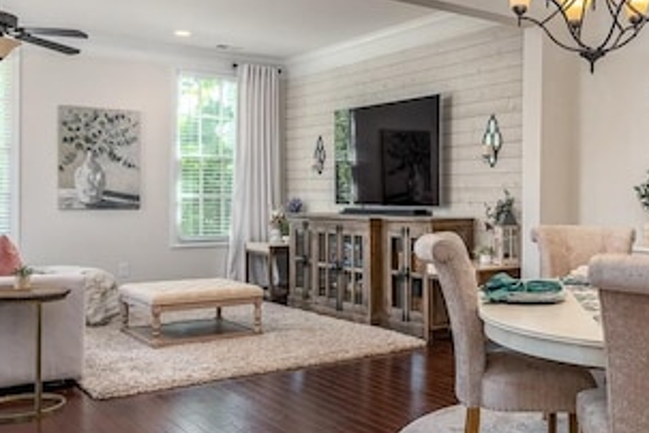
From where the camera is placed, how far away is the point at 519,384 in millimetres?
2544

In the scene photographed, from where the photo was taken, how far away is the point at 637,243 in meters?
4.56

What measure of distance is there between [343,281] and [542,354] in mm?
4476

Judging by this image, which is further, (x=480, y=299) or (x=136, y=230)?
(x=136, y=230)

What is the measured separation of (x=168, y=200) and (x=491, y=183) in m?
3.84

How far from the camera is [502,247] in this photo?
542 centimetres

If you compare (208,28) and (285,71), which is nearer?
(208,28)

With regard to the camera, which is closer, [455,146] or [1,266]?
[1,266]

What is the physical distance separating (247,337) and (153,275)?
256 cm

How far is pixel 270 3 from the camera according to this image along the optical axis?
20.0 feet

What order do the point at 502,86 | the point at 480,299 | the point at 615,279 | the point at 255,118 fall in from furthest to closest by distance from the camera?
the point at 255,118, the point at 502,86, the point at 480,299, the point at 615,279

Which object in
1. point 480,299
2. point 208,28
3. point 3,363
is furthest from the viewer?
point 208,28

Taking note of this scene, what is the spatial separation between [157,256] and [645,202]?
5320 mm

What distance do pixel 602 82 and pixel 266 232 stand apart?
15.0 ft

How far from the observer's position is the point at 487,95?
5.80m

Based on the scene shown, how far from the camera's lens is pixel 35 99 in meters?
7.53

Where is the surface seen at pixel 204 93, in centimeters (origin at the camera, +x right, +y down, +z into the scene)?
(-128, -137, 840)

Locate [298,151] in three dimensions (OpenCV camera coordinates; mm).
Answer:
(-258, -753, 8559)

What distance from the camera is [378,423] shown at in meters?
3.72

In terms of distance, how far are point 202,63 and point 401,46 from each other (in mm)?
2499

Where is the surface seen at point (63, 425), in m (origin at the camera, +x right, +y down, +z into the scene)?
(-1.26, 1.03, 3.86)

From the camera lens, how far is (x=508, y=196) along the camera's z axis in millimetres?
5548

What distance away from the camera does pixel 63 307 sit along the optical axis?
4.53 meters
